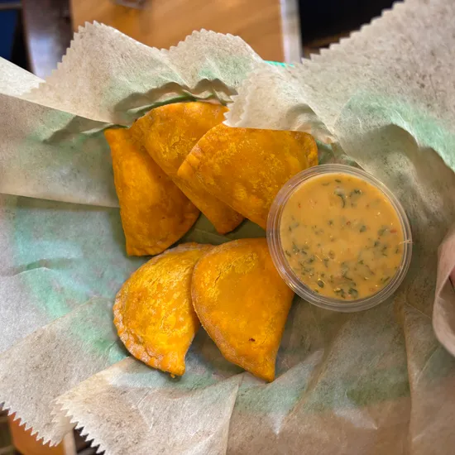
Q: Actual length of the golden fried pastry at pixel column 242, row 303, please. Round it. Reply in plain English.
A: The overall length of the golden fried pastry at pixel column 242, row 303 works out to 7 cm.
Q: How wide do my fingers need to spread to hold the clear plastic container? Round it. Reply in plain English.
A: To fit around the clear plastic container, the fingers should spread 7 cm.
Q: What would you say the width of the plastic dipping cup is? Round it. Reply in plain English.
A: The span of the plastic dipping cup from edge to edge is 7 cm.
